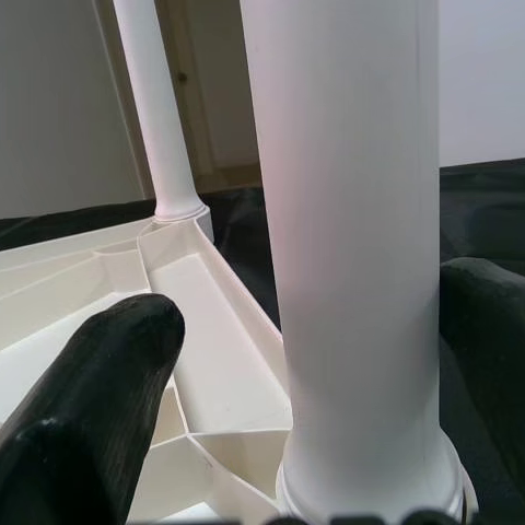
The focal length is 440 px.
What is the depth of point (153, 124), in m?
0.38
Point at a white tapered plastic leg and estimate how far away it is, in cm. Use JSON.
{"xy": [342, 71], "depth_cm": 6.9}
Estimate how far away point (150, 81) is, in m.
0.37
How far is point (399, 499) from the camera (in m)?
0.09
